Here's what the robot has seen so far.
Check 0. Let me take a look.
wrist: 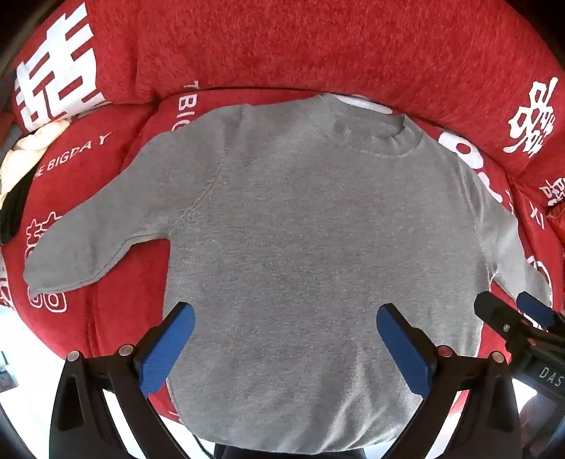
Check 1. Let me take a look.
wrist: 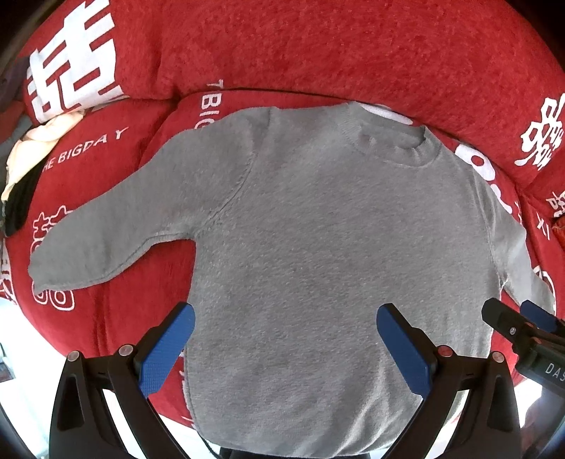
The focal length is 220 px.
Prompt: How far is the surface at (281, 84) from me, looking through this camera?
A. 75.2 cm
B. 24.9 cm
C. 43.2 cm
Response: B.

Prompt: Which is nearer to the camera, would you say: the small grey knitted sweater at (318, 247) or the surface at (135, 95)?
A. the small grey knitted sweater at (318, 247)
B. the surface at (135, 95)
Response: A.

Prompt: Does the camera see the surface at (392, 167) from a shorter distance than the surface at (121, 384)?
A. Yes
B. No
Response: B.

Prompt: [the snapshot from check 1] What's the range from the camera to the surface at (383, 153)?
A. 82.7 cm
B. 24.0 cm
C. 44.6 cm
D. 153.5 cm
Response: B.

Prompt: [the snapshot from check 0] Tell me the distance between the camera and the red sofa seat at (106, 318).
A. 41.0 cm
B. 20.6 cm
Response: B.

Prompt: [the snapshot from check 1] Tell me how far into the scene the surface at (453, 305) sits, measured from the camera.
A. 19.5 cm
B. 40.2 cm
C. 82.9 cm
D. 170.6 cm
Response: A.

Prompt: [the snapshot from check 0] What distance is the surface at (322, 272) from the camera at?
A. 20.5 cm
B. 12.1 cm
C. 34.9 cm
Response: A.

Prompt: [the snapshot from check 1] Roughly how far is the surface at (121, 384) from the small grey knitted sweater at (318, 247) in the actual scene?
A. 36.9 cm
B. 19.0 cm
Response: B.

